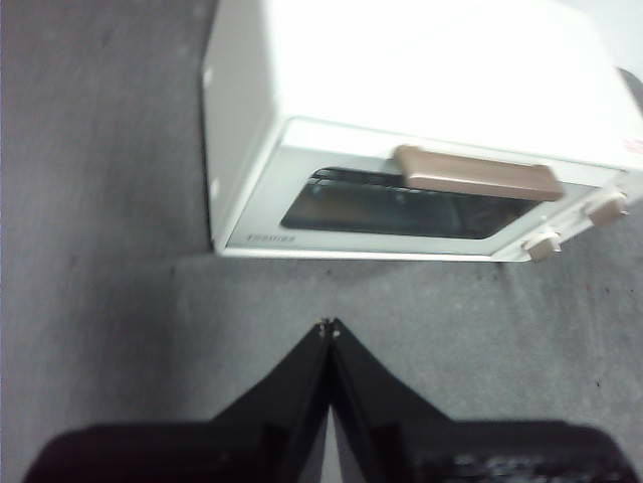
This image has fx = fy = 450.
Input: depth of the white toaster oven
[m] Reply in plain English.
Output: Maybe 0.287m.
